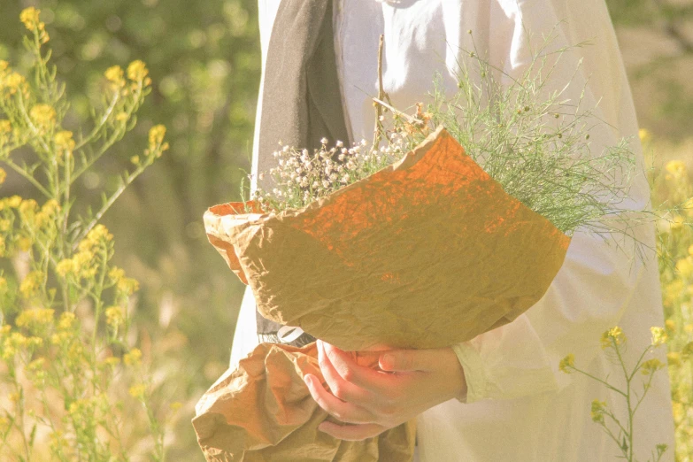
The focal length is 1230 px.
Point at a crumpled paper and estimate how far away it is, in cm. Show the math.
Position in the image: (396, 256)
Endpoints: (228, 264), (568, 242)
Span in pixels = √((568 - 228)² + (264 - 242)²) = 341 px
Physical span ≈ 34.3 cm
Depth = focal length · physical span / span in pixels = 1230 · 34.3 / 341 = 123.7 cm
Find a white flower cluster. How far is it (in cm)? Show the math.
Position in the image: (324, 170)
Endpoints: (255, 193), (409, 143)
Span in pixels = √((409 - 255)² + (193 - 143)²) = 162 px
Physical span ≈ 16.7 cm
Depth = focal length · physical span / span in pixels = 1230 · 16.7 / 162 = 126.8 cm
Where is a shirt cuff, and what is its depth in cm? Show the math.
Position in the image: (471, 373)
Endpoints: (465, 342), (477, 400)
Span in pixels = √((477 - 465)² + (400 - 342)²) = 59 px
Physical span ≈ 6.7 cm
Depth = focal length · physical span / span in pixels = 1230 · 6.7 / 59 = 139.7 cm
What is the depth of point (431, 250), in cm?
122.4
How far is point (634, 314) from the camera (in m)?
1.584
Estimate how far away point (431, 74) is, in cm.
149.9
